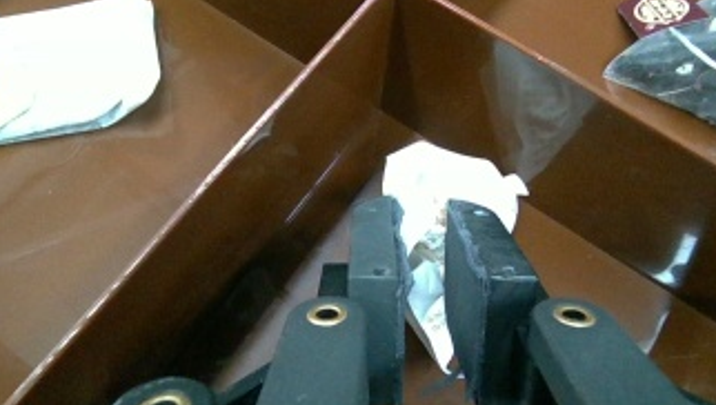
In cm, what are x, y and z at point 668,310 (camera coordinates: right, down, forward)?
(8.2, 2.8, 12.2)

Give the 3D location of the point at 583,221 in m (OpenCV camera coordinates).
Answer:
(0.059, 0.005, 0.123)

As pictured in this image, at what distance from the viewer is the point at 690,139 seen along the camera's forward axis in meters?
0.139

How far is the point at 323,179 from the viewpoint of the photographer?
0.431ft

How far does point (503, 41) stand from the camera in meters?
0.093

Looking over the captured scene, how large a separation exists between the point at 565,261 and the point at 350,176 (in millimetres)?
62

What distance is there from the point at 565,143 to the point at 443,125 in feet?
0.097

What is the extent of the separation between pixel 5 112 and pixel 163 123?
1.52 inches

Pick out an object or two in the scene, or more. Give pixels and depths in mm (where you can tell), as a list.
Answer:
- crumpled white paper packet (445, 181)
- divider wall (274, 156): 96 mm
- flat white tea bag (50, 56): 135 mm

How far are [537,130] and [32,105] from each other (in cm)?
12.8

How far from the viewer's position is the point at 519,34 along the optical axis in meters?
0.153

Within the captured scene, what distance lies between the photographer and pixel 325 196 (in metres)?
0.131

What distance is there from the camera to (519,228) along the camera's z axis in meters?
0.129

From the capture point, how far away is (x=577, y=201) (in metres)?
0.118

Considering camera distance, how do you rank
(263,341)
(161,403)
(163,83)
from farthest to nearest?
(163,83), (263,341), (161,403)

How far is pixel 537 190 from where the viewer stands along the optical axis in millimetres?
124

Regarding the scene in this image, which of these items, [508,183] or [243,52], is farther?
[243,52]
